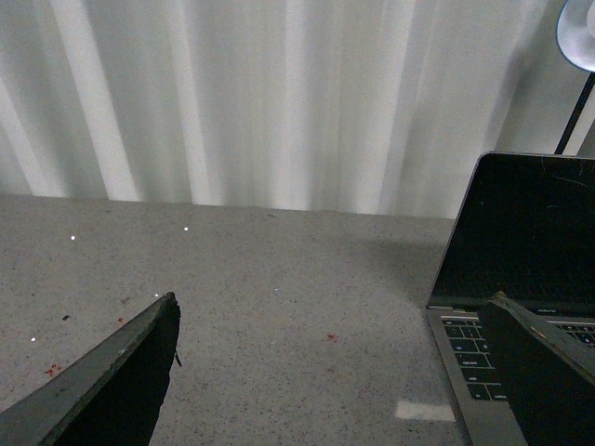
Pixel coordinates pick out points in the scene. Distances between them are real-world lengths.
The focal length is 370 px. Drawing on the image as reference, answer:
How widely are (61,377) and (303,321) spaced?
0.37 metres

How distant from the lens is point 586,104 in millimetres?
516

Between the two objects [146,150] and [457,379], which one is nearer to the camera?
[457,379]

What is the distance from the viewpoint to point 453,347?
40.1 cm

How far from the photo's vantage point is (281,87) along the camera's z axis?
21.26 inches

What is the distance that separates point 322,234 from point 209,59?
1.011ft

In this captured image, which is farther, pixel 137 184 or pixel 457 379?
pixel 137 184

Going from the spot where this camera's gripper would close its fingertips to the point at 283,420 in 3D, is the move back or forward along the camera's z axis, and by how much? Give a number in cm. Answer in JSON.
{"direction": "forward", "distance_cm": 22.4}

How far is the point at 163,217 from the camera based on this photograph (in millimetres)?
617

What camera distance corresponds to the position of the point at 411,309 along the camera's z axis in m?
0.45

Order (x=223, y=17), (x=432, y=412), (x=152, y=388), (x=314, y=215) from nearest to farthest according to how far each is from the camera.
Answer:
(x=152, y=388)
(x=432, y=412)
(x=223, y=17)
(x=314, y=215)

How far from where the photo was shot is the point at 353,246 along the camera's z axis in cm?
56.7

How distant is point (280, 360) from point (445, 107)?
441mm

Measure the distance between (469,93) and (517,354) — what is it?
551mm

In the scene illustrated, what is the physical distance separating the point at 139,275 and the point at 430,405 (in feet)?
1.23

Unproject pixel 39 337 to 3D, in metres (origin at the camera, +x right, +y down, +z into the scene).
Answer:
(-0.276, 0.117, 0.394)

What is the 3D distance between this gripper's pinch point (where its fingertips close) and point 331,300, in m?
0.37

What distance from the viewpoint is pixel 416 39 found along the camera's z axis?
1.641ft

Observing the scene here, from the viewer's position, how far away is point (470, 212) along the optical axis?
0.36 m

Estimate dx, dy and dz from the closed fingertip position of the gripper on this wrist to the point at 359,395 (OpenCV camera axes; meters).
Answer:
(0.050, 0.137, 0.248)

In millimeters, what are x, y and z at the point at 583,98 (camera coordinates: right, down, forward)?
(377, -171, 484)

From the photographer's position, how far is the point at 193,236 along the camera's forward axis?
1.879 ft

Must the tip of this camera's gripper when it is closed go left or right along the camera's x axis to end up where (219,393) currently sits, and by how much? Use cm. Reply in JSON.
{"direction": "left", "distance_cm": 8.1}

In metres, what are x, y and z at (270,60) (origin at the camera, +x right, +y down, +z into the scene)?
(-0.039, -0.241, 0.531)

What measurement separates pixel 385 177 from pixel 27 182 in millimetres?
633

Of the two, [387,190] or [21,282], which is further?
[387,190]

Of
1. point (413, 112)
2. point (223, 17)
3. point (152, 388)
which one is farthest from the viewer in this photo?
point (413, 112)
